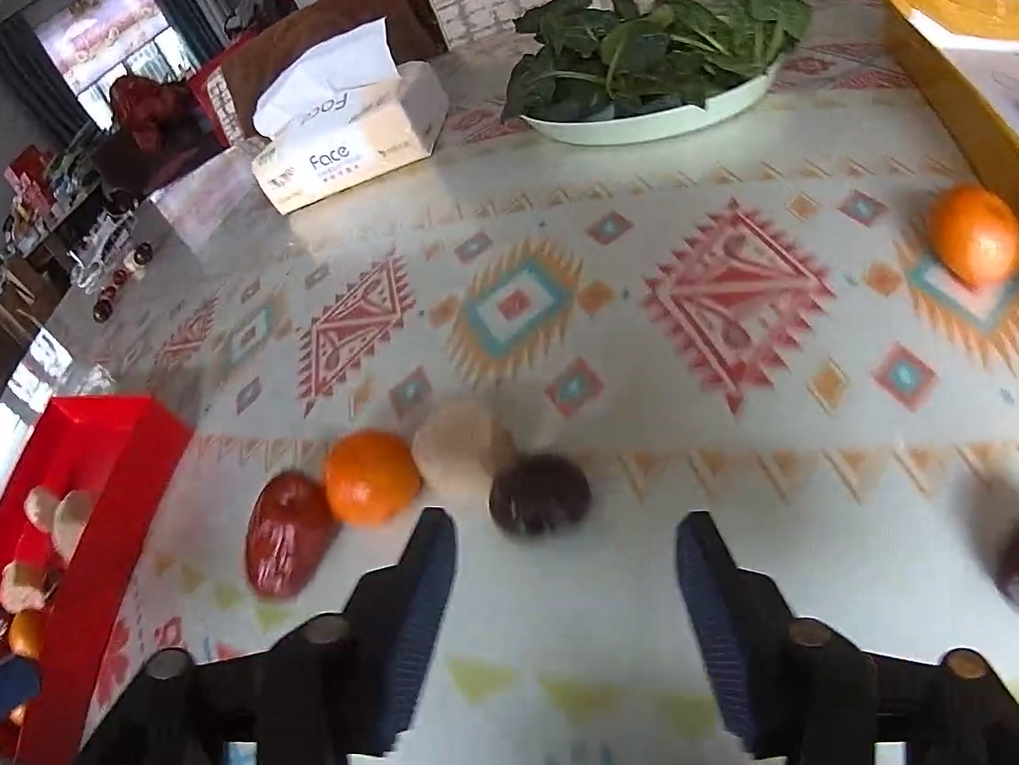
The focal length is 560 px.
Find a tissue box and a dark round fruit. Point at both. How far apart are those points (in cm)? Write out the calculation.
Tissue box: pixel (304, 165), depth ≈ 36.3 cm
Dark round fruit: pixel (537, 494), depth ≈ 15.2 cm
Gap across the image ≈ 26.4 cm
Depth gap = 36.3 − 15.2 = 21.1 cm
Straight-line distance = √(gap across the image² + depth gap²) = √(26.4² + 21.1²) = 33.8 cm
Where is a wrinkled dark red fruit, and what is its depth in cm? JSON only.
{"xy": [294, 527], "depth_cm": 16.9}
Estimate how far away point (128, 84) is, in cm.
238.4
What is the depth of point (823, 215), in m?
0.211
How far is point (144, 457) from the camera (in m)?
0.234
